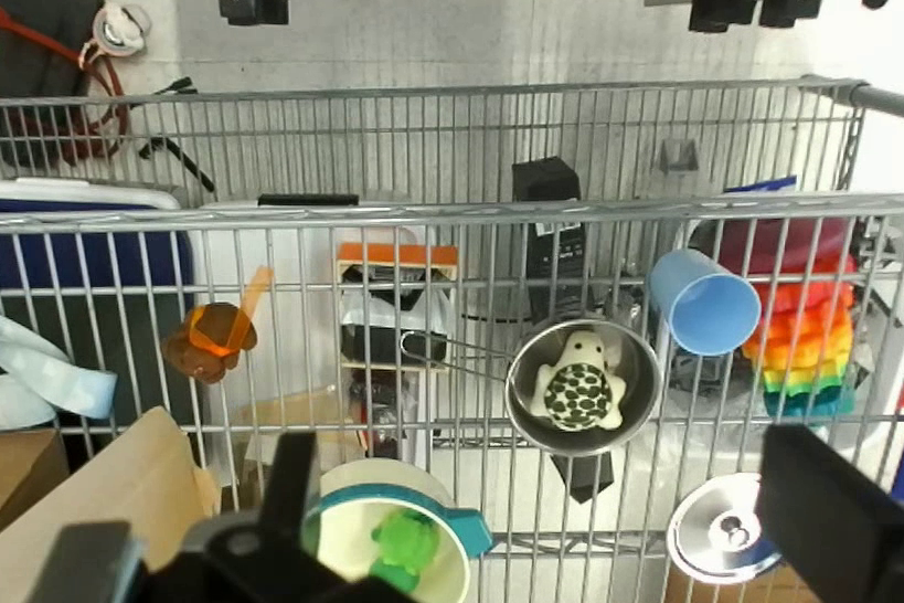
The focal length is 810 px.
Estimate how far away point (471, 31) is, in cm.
115.0
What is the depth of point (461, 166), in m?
1.187
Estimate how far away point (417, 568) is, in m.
0.574
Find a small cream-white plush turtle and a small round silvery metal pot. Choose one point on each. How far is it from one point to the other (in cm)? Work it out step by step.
Small cream-white plush turtle: at (580, 394), depth ~ 54.7 cm
Small round silvery metal pot: at (638, 390), depth ~ 55.4 cm
Gap in the image plane ~ 4.2 cm
Depth gap = 55.4 - 54.7 = 0.7 cm
Distance = sqrt(gap in the image plane**2 + depth gap**2) = sqrt(4.2**2 + 0.7**2) = 4.3 cm
